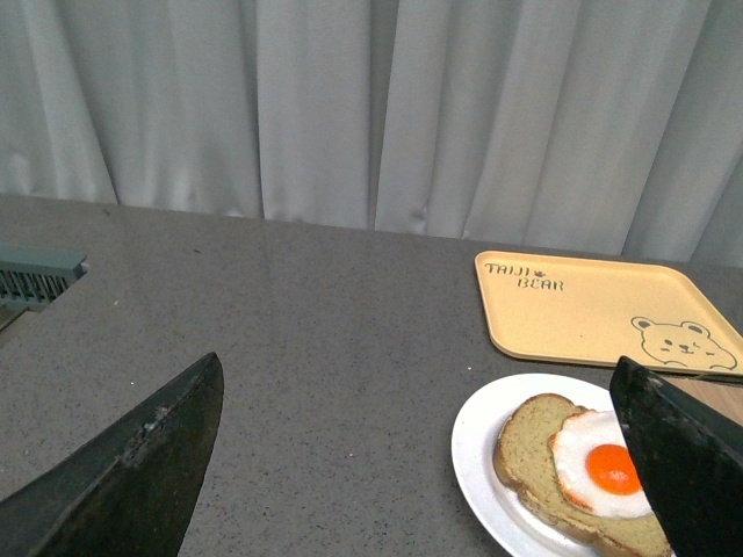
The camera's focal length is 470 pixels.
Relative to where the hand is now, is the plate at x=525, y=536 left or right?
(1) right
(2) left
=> (1)
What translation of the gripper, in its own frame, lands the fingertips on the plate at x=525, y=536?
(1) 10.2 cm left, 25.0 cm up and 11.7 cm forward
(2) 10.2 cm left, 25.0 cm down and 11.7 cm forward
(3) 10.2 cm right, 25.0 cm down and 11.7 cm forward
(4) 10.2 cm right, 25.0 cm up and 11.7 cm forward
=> (3)
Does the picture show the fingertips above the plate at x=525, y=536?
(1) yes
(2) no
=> (1)
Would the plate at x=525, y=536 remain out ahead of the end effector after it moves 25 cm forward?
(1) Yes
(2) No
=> (2)
